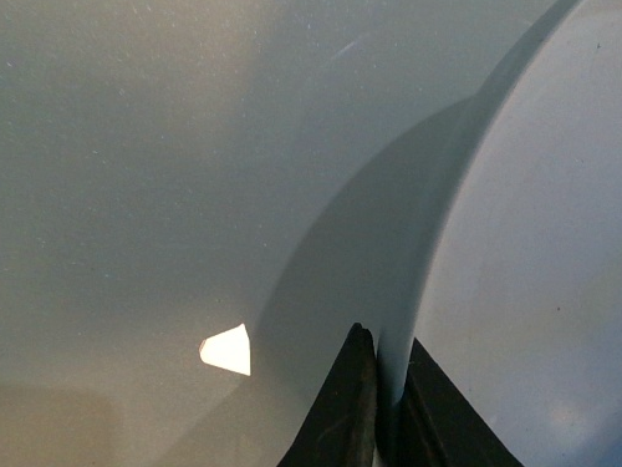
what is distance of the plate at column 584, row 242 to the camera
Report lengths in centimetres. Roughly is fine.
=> Around 14 centimetres.
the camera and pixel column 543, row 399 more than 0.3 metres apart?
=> No
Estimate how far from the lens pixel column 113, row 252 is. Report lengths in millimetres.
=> That's 111 millimetres.
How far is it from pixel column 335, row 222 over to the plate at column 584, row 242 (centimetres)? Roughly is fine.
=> About 7 centimetres, straight-line.
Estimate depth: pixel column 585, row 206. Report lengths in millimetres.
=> Its depth is about 135 millimetres.
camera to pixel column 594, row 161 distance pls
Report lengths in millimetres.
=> It's roughly 133 millimetres from the lens.
